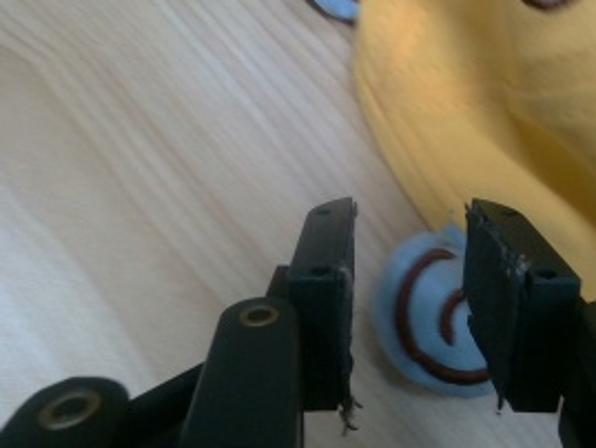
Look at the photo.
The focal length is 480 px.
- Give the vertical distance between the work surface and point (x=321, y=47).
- 0.0 centimeters.
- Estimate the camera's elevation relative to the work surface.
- 13.0 centimeters.
